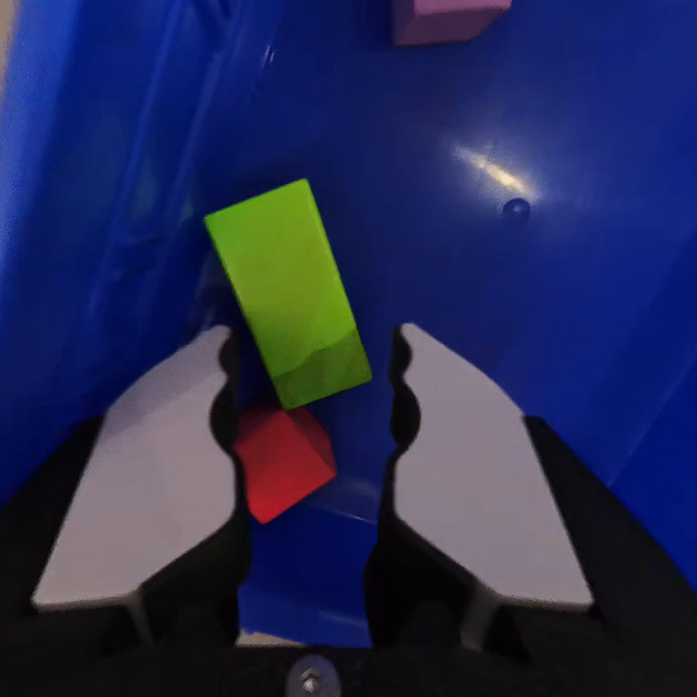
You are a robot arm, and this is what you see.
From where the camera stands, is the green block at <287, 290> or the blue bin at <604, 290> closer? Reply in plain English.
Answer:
The green block at <287, 290> and the blue bin at <604, 290> differ in depth, and the closer of them is the green block.
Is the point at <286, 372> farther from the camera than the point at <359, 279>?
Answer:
no
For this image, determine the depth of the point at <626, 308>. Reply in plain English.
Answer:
From where the picture was taken, the point at <626, 308> is about 7.0 inches away.
